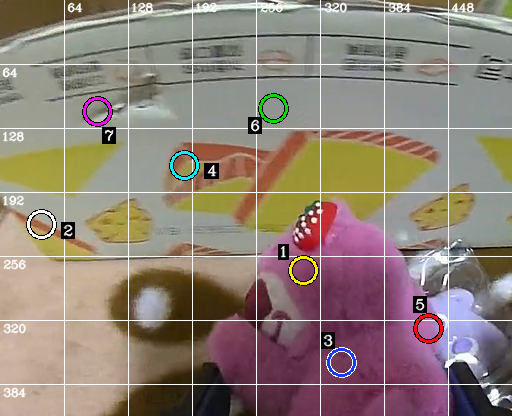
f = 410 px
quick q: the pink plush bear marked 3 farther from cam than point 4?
no
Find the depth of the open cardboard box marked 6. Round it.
~0.11 m
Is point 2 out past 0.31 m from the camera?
no
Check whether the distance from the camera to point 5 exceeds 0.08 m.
yes
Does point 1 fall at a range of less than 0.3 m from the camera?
yes
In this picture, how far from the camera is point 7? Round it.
~0.11 m
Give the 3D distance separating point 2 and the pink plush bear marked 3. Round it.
~0.13 m
